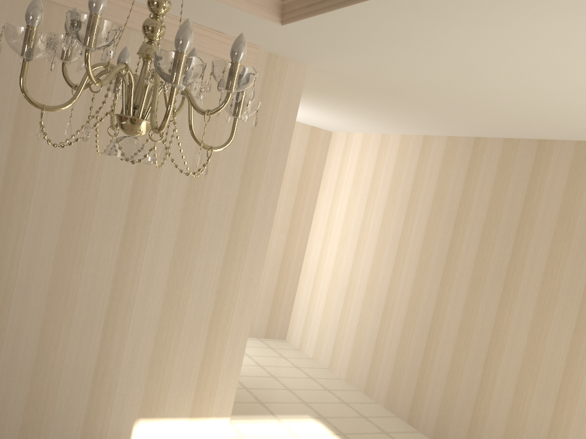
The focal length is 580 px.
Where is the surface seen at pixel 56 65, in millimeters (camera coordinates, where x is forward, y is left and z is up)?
(2898, 1176, 769)

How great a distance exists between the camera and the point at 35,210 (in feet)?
9.67

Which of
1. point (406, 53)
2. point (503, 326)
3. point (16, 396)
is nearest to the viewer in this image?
point (406, 53)

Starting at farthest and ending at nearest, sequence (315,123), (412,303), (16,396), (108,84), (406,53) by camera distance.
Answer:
1. (315,123)
2. (412,303)
3. (16,396)
4. (406,53)
5. (108,84)

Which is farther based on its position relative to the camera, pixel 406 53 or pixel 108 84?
pixel 406 53

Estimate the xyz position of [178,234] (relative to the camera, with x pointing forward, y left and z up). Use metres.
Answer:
(3.34, 0.66, -0.09)

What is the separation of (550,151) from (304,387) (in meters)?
2.90

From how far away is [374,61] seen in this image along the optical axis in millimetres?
3118

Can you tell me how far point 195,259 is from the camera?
3413mm

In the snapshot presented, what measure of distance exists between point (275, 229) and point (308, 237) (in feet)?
1.45

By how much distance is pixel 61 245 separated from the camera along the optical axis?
3034mm

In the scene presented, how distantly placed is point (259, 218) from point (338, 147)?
3.16 m

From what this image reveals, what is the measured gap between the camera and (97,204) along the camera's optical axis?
3.10 metres

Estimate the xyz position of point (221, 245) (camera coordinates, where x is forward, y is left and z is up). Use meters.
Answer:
(3.48, 0.43, -0.15)

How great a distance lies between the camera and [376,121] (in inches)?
204

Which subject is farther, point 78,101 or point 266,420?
point 266,420

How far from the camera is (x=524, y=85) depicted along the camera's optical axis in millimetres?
2933

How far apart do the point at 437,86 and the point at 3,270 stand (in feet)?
8.35

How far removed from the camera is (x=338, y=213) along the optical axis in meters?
6.33

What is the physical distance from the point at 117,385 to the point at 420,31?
97.1 inches

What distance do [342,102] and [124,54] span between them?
3.30m

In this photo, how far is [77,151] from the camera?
3006 millimetres

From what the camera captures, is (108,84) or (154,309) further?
(154,309)
